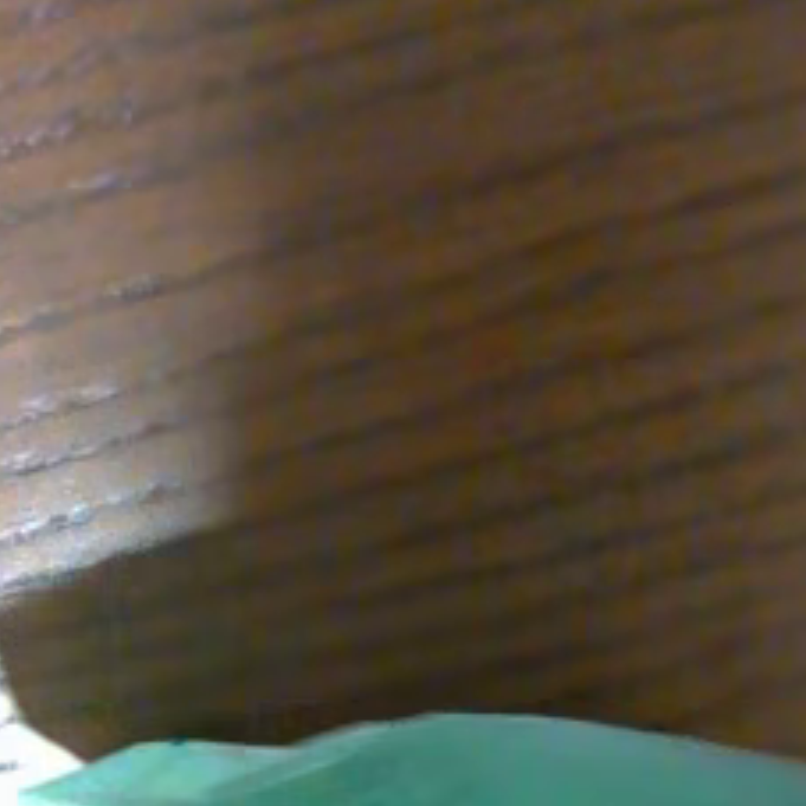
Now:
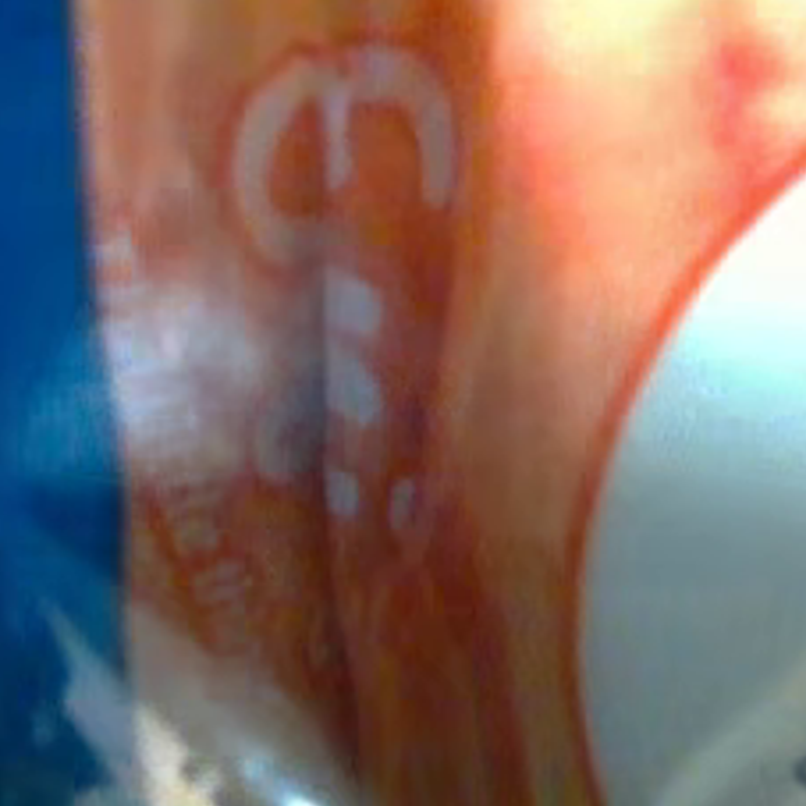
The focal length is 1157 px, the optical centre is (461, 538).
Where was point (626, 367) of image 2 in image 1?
out of view
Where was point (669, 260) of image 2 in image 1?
out of view
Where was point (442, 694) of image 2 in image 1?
out of view
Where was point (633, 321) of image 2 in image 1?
out of view
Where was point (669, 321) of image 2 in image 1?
out of view
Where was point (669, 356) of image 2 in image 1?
out of view
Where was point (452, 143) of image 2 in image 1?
out of view
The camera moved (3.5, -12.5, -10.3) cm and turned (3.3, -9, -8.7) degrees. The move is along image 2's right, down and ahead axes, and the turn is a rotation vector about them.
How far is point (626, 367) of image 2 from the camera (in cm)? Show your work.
In image 1: out of view, so can't triangulate
Estimated depth ~ 15.7 cm
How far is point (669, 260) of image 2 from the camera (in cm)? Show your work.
In image 1: out of view, so can't triangulate
Estimated depth ~ 15.5 cm
